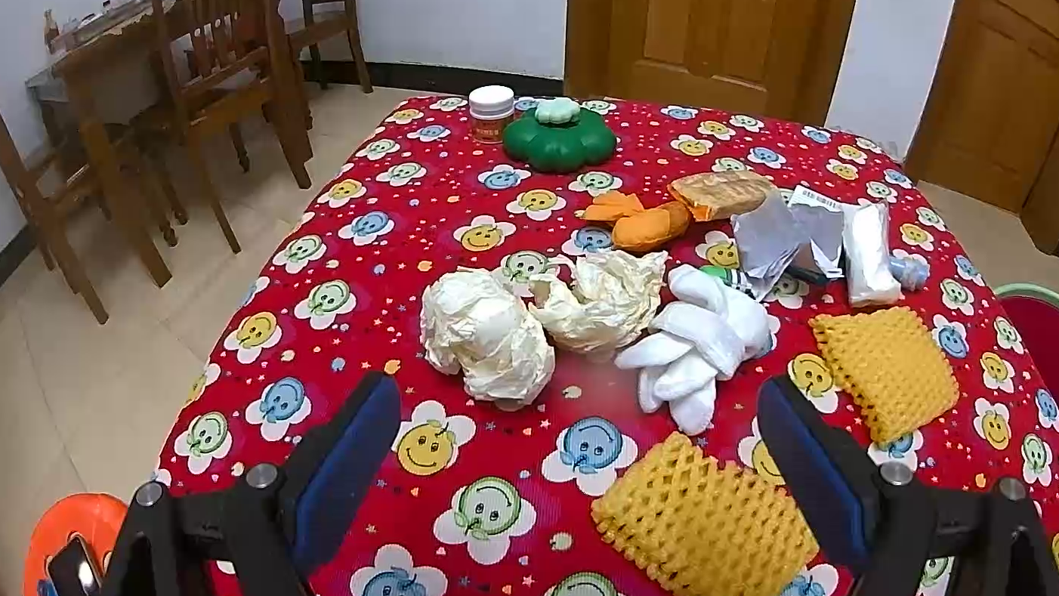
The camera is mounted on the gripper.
- how wide the green flower-shaped box is?
- About 8.8 centimetres
